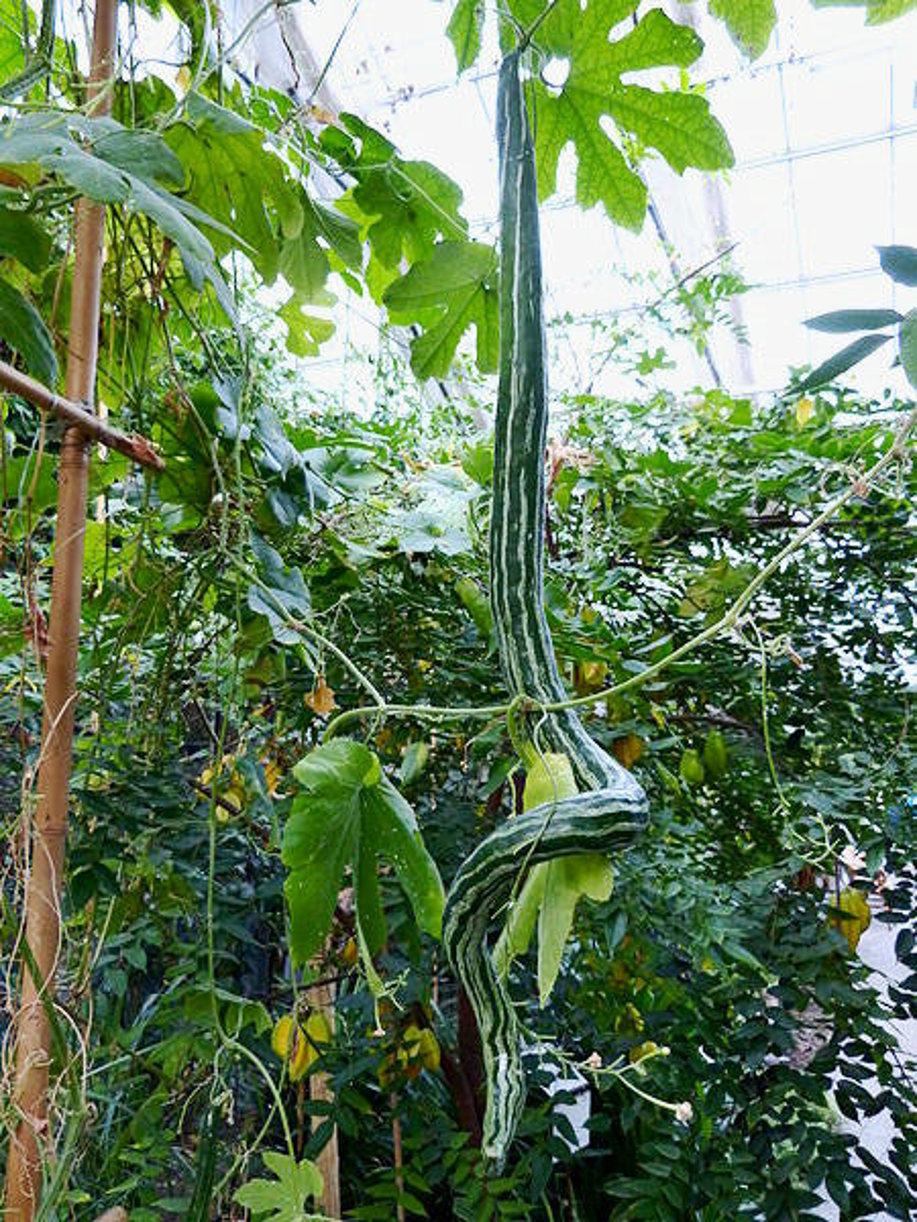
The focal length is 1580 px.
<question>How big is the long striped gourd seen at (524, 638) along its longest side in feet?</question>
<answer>I'd guess 2.8 ft.</answer>
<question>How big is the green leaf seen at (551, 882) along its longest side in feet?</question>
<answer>I'd guess 0.6 ft.</answer>
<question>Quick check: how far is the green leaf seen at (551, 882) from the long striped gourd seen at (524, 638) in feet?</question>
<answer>~0.6 ft</answer>
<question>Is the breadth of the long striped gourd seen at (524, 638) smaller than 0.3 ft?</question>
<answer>Yes</answer>
